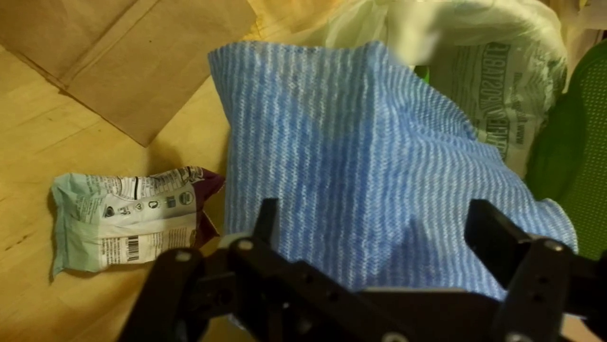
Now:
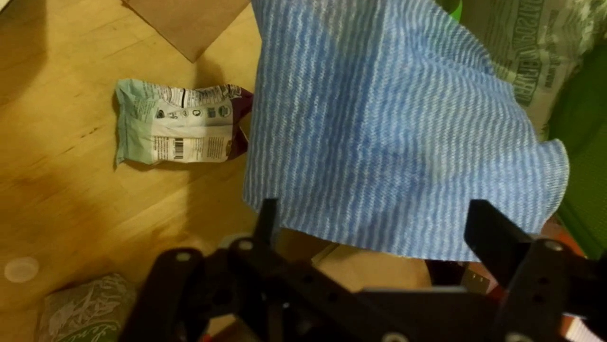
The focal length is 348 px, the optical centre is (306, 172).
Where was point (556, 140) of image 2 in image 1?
[549, 201]
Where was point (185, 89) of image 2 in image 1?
[137, 177]
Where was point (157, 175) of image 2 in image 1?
[106, 279]
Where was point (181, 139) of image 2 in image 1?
[135, 237]
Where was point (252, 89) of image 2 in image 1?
[215, 169]
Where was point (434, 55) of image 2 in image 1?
[425, 130]
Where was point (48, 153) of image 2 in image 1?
out of view
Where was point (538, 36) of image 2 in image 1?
[505, 97]
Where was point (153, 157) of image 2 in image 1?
[101, 263]
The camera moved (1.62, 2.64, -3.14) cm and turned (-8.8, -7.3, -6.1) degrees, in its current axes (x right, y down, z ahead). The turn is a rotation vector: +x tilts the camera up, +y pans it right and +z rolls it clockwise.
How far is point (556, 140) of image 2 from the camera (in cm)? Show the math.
Same point in image 1: (549, 201)
Lens distortion: small
Corrected for the turn = (549, 201) rotated by (8.8, 7.3, 6.1) degrees = (617, 178)
Parallax in x = 617 - 556 = 61 px
Pixels from centre = 617 - 306 = 311 px
Depth = (focal length * move right - pixels from centre * move ahead) / parallax = (348 * 1.62 - 311 * (-3.14)) / 61 = (563.76 - (-976.54)) / 61 = 1540.3 / 61 = 25.3 cm
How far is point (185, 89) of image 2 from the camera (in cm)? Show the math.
Same point in image 1: (137, 177)
Lens distortion: small
Corrected for the turn = (137, 177) rotated by (8.8, 7.3, 6.1) degrees = (190, 109)
Parallax in y = 109 - 89 = 20 px
Pixels from centre = 109 - 172 = -63 px
Depth = (focal length * move down - pixels from centre * move ahead) / parallax = (348 * 2.64 - (-63) * (-3.14)) / 20 = (918.72 - 197.82) / 20 = 720.9 / 20 = 36.0 cm
